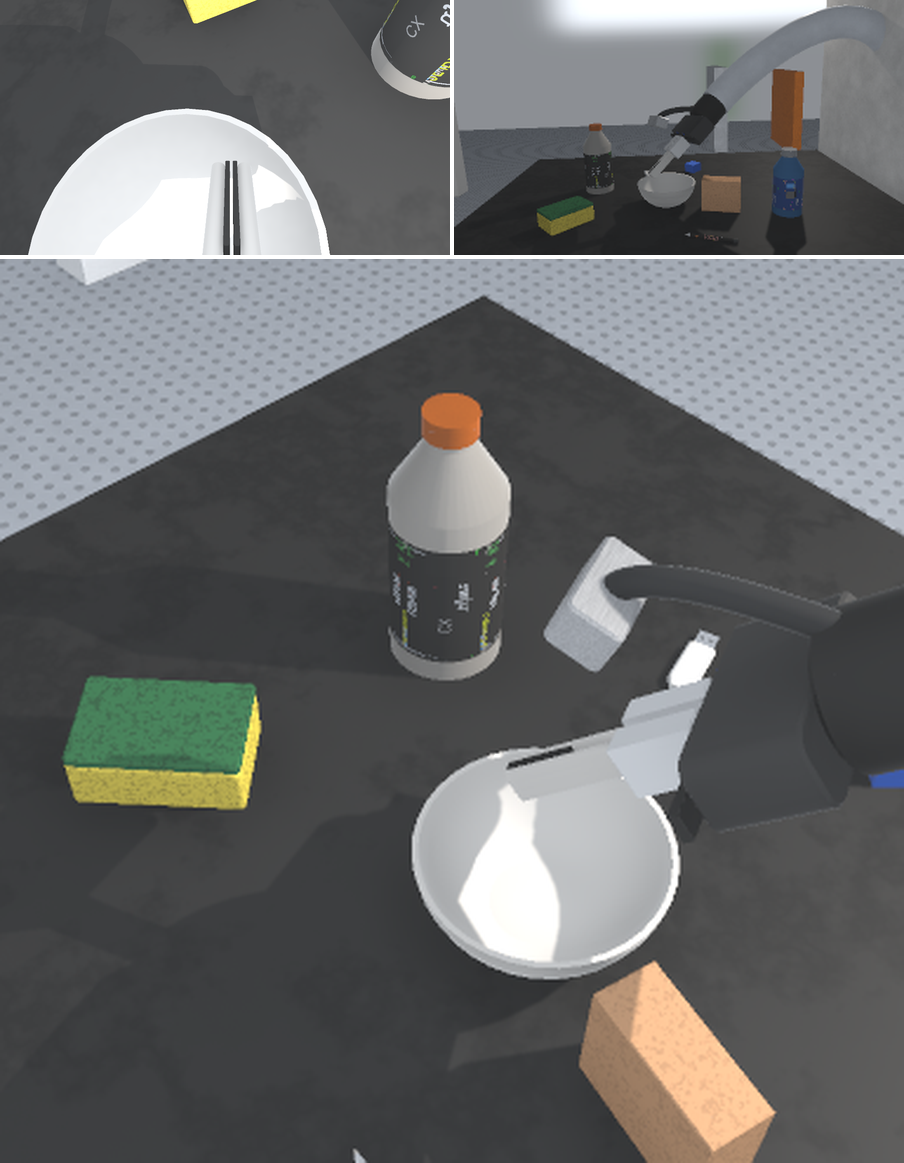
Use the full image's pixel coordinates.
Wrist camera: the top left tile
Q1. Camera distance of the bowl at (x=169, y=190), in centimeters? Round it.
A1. Its depth is about 16 cm.

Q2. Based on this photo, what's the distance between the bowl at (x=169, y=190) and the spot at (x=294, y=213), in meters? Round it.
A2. Around 0.08 m, point to point.

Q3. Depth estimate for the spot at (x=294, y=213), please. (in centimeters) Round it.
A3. The depth is 12 cm.

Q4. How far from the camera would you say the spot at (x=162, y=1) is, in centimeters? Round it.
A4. The camera is 23 cm from the spot at (x=162, y=1).

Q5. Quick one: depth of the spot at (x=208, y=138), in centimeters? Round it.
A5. Maybe 14 cm.

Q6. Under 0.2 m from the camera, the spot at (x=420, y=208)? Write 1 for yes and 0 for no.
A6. 1

